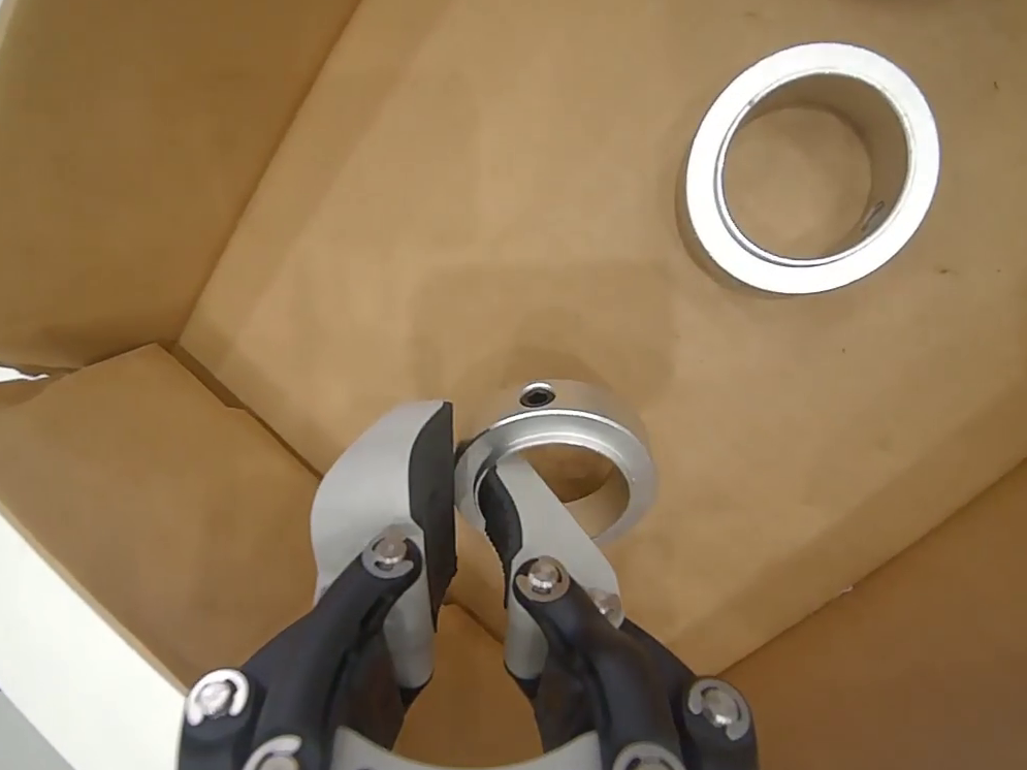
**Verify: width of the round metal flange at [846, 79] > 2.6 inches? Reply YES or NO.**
NO

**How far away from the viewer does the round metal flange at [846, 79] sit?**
9.2 centimeters

